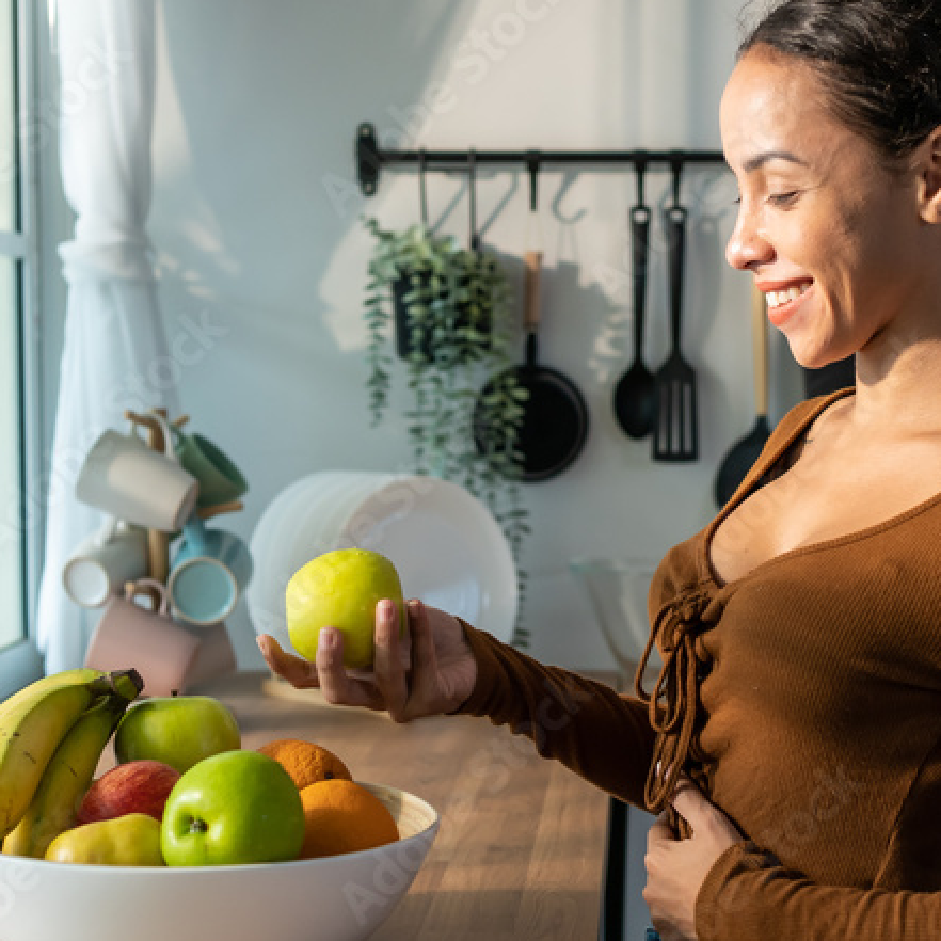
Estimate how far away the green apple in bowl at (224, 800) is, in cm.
97.7
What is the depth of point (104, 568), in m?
1.969
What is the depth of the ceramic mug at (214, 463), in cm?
204.0
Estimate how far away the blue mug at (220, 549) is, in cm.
202.7
